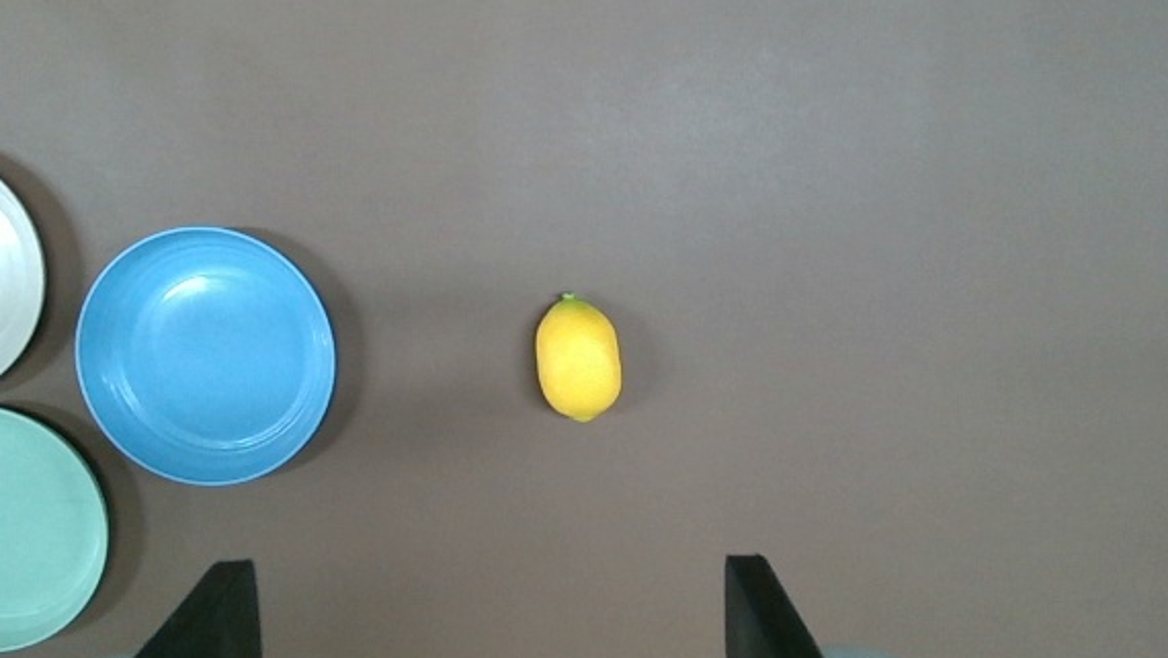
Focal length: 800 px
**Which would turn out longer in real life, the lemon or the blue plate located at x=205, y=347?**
the blue plate

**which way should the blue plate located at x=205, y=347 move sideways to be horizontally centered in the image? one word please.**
right

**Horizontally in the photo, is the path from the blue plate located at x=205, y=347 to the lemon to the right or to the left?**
right

